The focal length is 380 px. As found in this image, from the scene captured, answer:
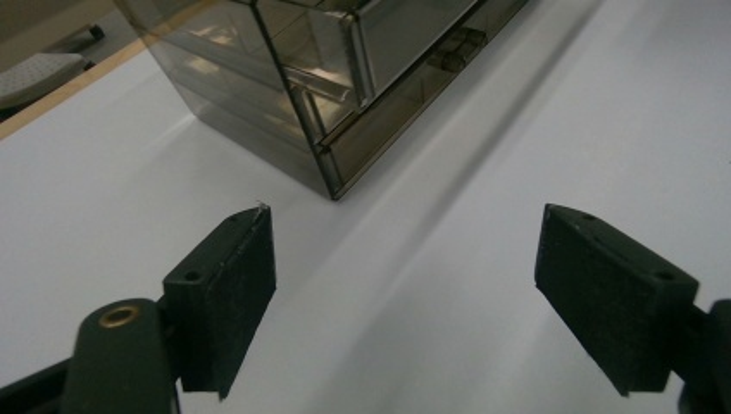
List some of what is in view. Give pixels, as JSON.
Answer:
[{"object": "smoky plastic box", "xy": [345, 78]}]

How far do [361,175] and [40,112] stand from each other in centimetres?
32.2

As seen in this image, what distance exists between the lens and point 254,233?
0.086 m

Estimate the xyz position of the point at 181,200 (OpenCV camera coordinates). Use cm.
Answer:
(-10.5, -0.4, 21.3)

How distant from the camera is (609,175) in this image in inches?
6.96

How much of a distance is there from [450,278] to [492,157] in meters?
0.072

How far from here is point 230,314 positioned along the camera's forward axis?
0.074 meters

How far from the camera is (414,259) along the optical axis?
0.169 m

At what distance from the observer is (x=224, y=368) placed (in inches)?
2.84

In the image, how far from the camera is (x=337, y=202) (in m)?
0.194

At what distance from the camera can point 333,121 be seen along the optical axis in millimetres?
163

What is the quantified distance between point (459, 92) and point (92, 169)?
0.241 meters

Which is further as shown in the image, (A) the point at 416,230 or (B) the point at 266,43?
(A) the point at 416,230

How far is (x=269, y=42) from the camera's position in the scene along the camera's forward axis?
12.1 cm

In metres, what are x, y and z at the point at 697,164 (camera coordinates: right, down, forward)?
(0.154, -0.020, 0.172)

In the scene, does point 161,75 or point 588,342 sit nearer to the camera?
point 588,342

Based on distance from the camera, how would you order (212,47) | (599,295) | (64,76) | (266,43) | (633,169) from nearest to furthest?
(599,295) → (266,43) → (212,47) → (633,169) → (64,76)

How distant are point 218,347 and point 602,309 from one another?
3.02 inches
